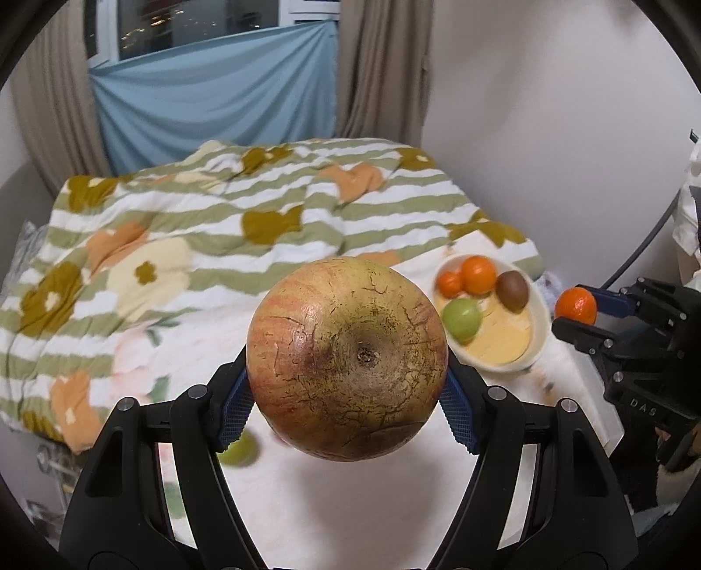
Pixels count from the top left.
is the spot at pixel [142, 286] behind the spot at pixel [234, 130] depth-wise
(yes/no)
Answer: No
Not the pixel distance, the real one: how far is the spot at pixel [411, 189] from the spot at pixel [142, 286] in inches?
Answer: 35 inches
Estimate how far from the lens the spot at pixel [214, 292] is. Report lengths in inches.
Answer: 22 inches
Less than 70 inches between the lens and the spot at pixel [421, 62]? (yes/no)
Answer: Yes
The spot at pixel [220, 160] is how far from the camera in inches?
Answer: 37 inches
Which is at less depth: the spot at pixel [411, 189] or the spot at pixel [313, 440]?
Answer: The spot at pixel [313, 440]
